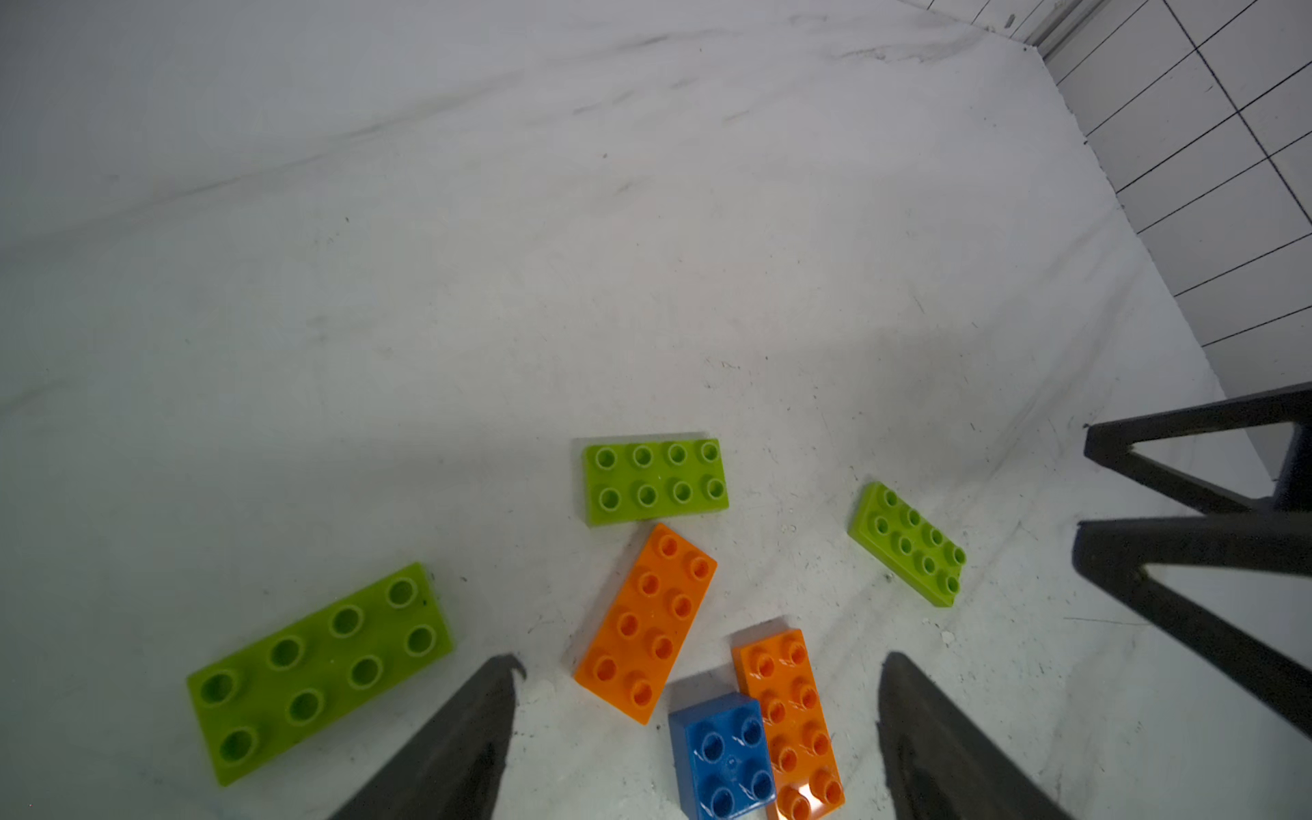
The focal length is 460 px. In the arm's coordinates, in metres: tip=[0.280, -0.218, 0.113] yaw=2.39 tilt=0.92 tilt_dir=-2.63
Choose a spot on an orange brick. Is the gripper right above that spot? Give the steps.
Orange brick: pixel (635, 647)
Going straight down, the gripper lands at: (578, 645)
Gap right in the picture: about 0.020 m
Gap up in the picture: about -0.001 m
Picture right, in the arm's axes = (cos(yaw), sin(yaw)) = (cos(2.39), sin(2.39)) = (-0.731, 0.683)
Picture up, in the arm's axes = (-sin(yaw), cos(yaw)) = (-0.683, -0.731)
Move = gap right * picture right + gap up * picture up = 0.020 * (-0.731, 0.683) + (-0.001) * (-0.683, -0.731) = (-0.014, 0.014) m
Goal = tip + move = (0.280, -0.218) + (-0.014, 0.014) = (0.266, -0.204) m
Length of the move = sqrt((-0.014)^2 + 0.014^2) = 0.01980 m
Lined up (within 0.02 m)? 0.01980 < 0.02, so yes
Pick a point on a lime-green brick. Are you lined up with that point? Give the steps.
Lime-green brick: pixel (325, 664)
Going straight down, the gripper lands at: (578, 645)
Gap right in the picture: about -0.081 m
Gap up in the picture: about -0.002 m
Picture right, in the arm's axes = (cos(yaw), sin(yaw)) = (cos(2.39), sin(2.39)) = (-0.731, 0.683)
Picture up, in the arm's axes = (-sin(yaw), cos(yaw)) = (-0.683, -0.731)
Move = gap right * picture right + gap up * picture up = -0.081 * (-0.731, 0.683) + (-0.002) * (-0.683, -0.731) = (0.061, -0.054) m
Goal = tip + move = (0.280, -0.218) + (0.061, -0.054) = (0.341, -0.272) m
Length of the move = sqrt(0.061^2 + (-0.054)^2) = 0.081 m
Lined up (within 0.02 m)? 0.081 >= 0.02, so no
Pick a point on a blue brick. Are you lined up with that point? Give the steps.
Blue brick: pixel (717, 730)
Going straight down, the gripper lands at: (578, 645)
Gap right in the picture: about 0.049 m
Gap up in the picture: about -0.026 m
Picture right, in the arm's axes = (cos(yaw), sin(yaw)) = (cos(2.39), sin(2.39)) = (-0.731, 0.683)
Picture up, in the arm's axes = (-sin(yaw), cos(yaw)) = (-0.683, -0.731)
Move = gap right * picture right + gap up * picture up = 0.049 * (-0.731, 0.683) + (-0.026) * (-0.683, -0.731) = (-0.018, 0.052) m
Goal = tip + move = (0.280, -0.218) + (-0.018, 0.052) = (0.262, -0.166) m
Length of the move = sqrt((-0.018)^2 + 0.052^2) = 0.055 m
Lined up (within 0.02 m)? 0.055 >= 0.02, so no
